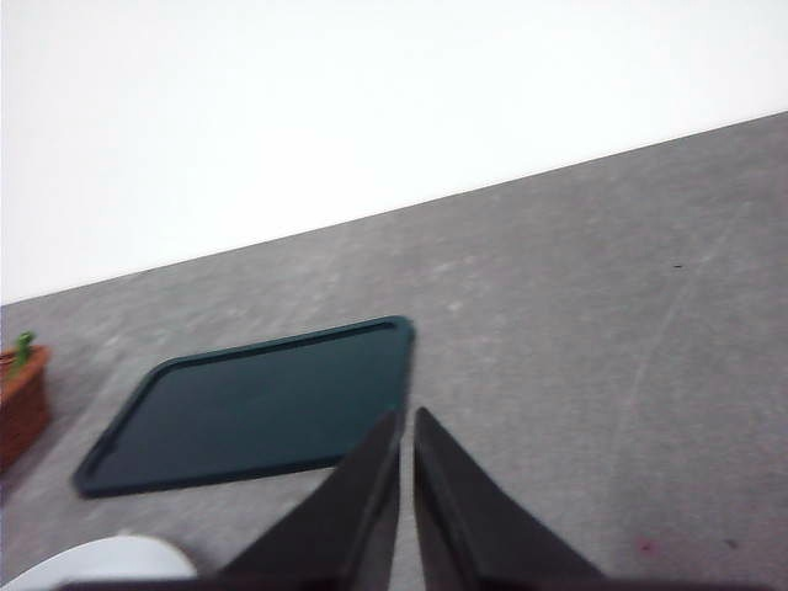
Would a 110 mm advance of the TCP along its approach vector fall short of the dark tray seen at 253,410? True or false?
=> true
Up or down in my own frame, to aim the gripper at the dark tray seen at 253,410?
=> down
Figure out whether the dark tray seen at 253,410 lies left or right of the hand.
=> left
